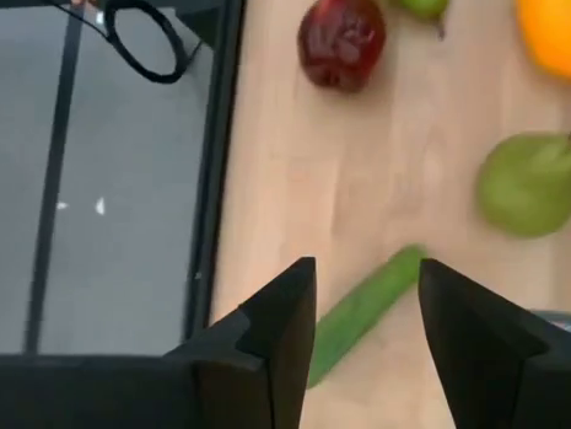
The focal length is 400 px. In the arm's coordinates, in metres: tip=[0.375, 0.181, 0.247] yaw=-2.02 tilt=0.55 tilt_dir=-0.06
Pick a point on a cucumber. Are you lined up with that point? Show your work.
Cucumber: pixel (362, 306)
Where the gripper would land: (408, 277)
Gap right in the picture: about -0.037 m
Gap up in the picture: about -0.024 m
Picture right, in the arm's axes = (cos(yaw), sin(yaw)) = (cos(-2.02), sin(-2.02)) = (-0.434, -0.901)
Picture up, in the arm's axes = (-sin(yaw), cos(yaw)) = (0.901, -0.434)
Move = gap right * picture right + gap up * picture up = -0.037 * (-0.434, -0.901) + (-0.024) * (0.901, -0.434) = (-0.006, 0.044) m
Goal = tip + move = (0.375, 0.181) + (-0.006, 0.044) = (0.369, 0.225) m
Length of the move = sqrt((-0.006)^2 + 0.044^2) = 0.044 m
Lined up (within 0.02 m)? 0.044 >= 0.02, so no
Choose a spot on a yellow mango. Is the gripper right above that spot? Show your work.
Yellow mango: pixel (563, 11)
Where the gripper would land: (408, 277)
Gap right in the picture: about 0.122 m
Gap up in the picture: about 0.196 m
Picture right, in the arm's axes = (cos(yaw), sin(yaw)) = (cos(-2.02), sin(-2.02)) = (-0.434, -0.901)
Picture up, in the arm's axes = (-sin(yaw), cos(yaw)) = (0.901, -0.434)
Move = gap right * picture right + gap up * picture up = 0.122 * (-0.434, -0.901) + 0.196 * (0.901, -0.434) = (0.124, -0.195) m
Goal = tip + move = (0.375, 0.181) + (0.124, -0.195) = (0.499, -0.014) m
Length of the move = sqrt(0.124^2 + (-0.195)^2) = 0.231 m
Lined up (within 0.02 m)? 0.231 >= 0.02, so no
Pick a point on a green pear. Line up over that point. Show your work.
Green pear: pixel (532, 172)
Where the gripper would land: (408, 277)
Gap right in the picture: about 0.086 m
Gap up in the picture: about 0.068 m
Picture right, in the arm's axes = (cos(yaw), sin(yaw)) = (cos(-2.02), sin(-2.02)) = (-0.434, -0.901)
Picture up, in the arm's axes = (-sin(yaw), cos(yaw)) = (0.901, -0.434)
Move = gap right * picture right + gap up * picture up = 0.086 * (-0.434, -0.901) + 0.068 * (0.901, -0.434) = (0.024, -0.107) m
Goal = tip + move = (0.375, 0.181) + (0.024, -0.107) = (0.399, 0.074) m
Length of the move = sqrt(0.024^2 + (-0.107)^2) = 0.110 m
Already lined up (within 0.02 m)? 0.110 >= 0.02, so no
